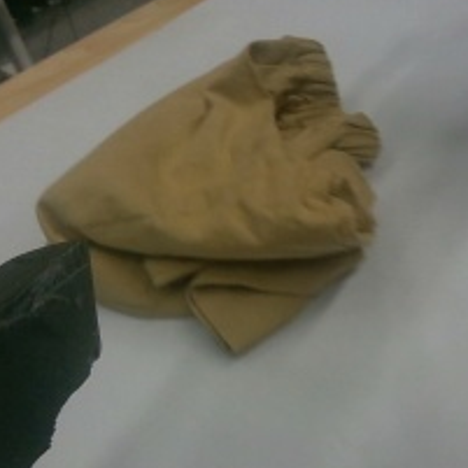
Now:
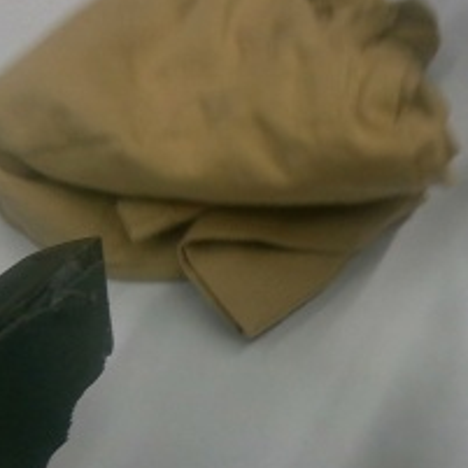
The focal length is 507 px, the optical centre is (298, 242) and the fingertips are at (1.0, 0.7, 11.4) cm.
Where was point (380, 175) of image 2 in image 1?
[318, 238]
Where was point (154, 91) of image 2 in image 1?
[172, 186]
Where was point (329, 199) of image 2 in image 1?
[288, 255]
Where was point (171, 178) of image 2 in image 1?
[183, 242]
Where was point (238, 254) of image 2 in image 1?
[228, 295]
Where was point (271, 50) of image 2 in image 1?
[250, 159]
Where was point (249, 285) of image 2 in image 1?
[236, 317]
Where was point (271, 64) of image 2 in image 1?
[250, 168]
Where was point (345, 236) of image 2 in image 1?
[303, 282]
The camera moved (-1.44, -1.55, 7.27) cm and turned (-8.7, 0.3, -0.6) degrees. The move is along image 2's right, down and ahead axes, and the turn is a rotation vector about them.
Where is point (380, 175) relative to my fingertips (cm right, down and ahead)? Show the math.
Match in image 1: (318, 238)
Lens distortion: small
Corrected for the turn = (318, 238) rotated by (8.7, -0.3, 0.6) degrees = (316, 161)
Disparity in x = 316 - 380 = -64 px
Pixels from centre = 316 - 298 = 18 px
Depth = (focal length * move right - pixels from centre * move ahead) / disparity = (507 * (-1.44) - 18 * 7.27) / (-64) = (-730.08 - 130.86) / (-64) = -860.94 / (-64) = 13.5 cm
Right of the camera = (x - centre x) * depth / focal length = (380 - 298) * 13.5 / 507 = 2.2 cm
Down from the camera = (y - centre y) * depth / focal length = (175 - 242) * 13.5 / 507 = -1.8 cm
From the fingertips = (right, down, depth) - fingertips = (2.2, -1.8, 13.5) - (1.0, 0.7, 11.4) = (1.2, -2.5, 2.1) cm
Between the fingers? no
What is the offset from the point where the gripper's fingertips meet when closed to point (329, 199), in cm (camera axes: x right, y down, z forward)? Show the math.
Match in image 1: (288, 255)
Lens distortion: small
Corrected for the turn = (288, 255) rotated by (8.7, -0.3, 0.6) degrees = (286, 178)
Disparity in x = 286 - 329 = -43 px
Pixels from centre = 286 - 298 = -12 px
Depth = (focal length * move right - pixels from centre * move ahead) / disparity = (507 * (-1.44) - (-12) * 7.27) / (-43) = (-730.08 - (-87.24)) / (-43) = -642.84 / (-43) = 14.9 cm
Right of the camera = (x - centre x) * depth / focal length = (329 - 298) * 14.9 / 507 = 0.9 cm
Down from the camera = (y - centre y) * depth / focal length = (199 - 242) * 14.9 / 507 = -1.3 cm
From the fingertips = (right, down, depth) - fingertips = (0.9, -1.3, 14.9) - (1.0, 0.7, 11.4) = (-0.1, -2.0, 3.5) cm
Between the fingers? no
